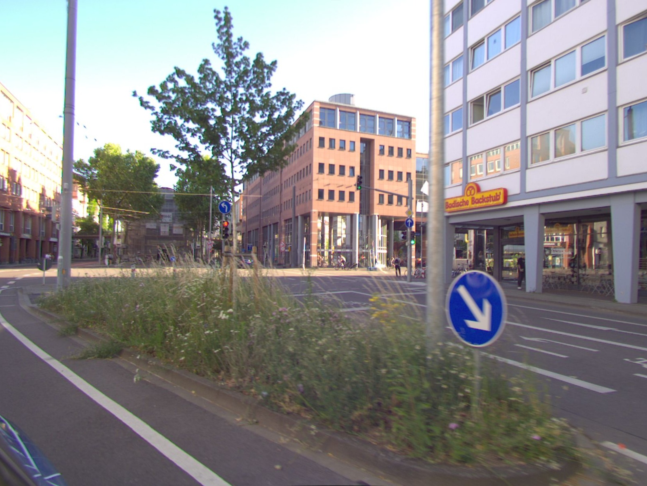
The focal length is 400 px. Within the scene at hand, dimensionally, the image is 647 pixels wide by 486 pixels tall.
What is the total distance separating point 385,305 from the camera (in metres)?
12.3

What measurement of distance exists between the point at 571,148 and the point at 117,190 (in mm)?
57169

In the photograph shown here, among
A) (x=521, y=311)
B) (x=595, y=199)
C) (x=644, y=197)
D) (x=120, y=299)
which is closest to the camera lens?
(x=120, y=299)

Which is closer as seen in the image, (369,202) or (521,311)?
(521,311)

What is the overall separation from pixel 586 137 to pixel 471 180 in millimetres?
6249

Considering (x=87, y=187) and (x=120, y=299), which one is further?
(x=87, y=187)

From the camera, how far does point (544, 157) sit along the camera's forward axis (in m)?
16.5

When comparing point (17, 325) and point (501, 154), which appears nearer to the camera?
point (17, 325)

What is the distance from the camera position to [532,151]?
17.0 m

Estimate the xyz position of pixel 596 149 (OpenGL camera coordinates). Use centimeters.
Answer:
(992, 331, -1428)

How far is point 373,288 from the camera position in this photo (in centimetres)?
1996

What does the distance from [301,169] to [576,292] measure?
4104cm

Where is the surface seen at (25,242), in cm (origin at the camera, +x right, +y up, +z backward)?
(-4547, 8, -6355)

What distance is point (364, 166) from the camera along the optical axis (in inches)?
2108

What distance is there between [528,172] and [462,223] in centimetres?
692

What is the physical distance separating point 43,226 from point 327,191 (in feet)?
181

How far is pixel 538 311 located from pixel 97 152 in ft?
207

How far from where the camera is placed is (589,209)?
1664 cm

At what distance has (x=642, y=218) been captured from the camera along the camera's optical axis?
13.6 meters

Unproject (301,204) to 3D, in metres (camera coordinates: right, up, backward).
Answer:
(-2.81, 4.94, -53.23)

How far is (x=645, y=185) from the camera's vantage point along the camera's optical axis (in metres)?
12.7

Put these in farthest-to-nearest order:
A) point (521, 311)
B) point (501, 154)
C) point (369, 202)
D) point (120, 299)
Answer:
point (369, 202), point (501, 154), point (521, 311), point (120, 299)

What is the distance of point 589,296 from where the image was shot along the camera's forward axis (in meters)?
14.8
